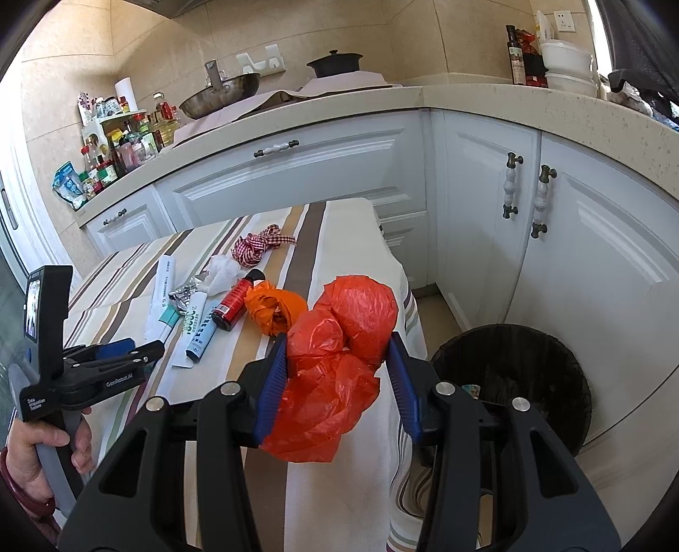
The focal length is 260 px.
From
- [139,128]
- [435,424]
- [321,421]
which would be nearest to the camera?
[435,424]

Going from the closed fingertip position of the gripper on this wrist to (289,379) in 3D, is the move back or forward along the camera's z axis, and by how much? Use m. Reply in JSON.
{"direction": "back", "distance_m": 0.028}

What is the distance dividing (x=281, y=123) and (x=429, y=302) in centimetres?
79.3

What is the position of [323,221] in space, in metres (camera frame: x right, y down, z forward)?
(-0.023, -0.077, 0.374)

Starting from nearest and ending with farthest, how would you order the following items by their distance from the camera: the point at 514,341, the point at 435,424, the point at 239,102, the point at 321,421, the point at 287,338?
the point at 435,424 < the point at 321,421 < the point at 287,338 < the point at 514,341 < the point at 239,102

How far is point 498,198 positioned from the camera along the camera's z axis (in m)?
0.42

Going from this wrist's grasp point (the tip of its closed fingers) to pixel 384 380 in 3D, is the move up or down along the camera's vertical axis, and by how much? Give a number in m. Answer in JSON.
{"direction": "down", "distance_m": 0.035}

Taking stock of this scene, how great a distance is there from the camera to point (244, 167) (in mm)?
625

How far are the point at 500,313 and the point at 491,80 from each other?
2.333 ft

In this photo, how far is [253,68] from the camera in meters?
0.80

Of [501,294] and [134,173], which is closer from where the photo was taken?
[501,294]

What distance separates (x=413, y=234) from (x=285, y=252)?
1.928 feet

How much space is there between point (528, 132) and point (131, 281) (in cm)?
71.1

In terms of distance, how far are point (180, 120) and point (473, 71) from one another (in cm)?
112.5

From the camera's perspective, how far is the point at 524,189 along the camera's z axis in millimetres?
334

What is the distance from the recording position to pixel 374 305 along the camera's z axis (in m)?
0.11

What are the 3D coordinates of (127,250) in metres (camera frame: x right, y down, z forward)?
(-0.550, -0.060, 0.514)

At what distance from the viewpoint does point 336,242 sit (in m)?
0.32

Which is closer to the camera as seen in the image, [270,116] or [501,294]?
[501,294]

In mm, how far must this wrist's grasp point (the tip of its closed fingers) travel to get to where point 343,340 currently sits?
23

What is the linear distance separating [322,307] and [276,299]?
8.3 centimetres

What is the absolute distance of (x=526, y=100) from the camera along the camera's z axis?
22.8 centimetres

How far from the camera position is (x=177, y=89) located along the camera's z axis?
2.700 feet

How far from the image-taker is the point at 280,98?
57.3cm

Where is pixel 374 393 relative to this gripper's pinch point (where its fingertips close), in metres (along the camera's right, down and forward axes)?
(0.013, 0.014, -0.028)

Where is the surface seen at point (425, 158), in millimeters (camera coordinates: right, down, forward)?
(242, -328, 662)
